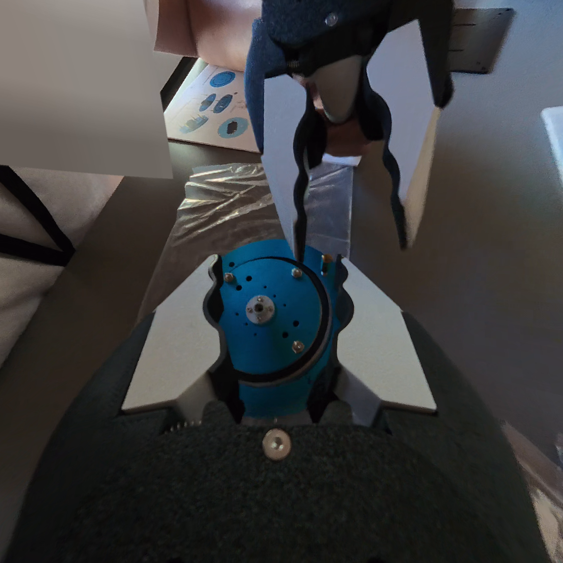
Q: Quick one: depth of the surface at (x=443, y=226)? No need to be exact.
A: Roughly 0.19 m.
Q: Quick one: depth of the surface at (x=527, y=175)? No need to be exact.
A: Roughly 0.19 m.
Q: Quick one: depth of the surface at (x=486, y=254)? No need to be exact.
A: Roughly 0.17 m.
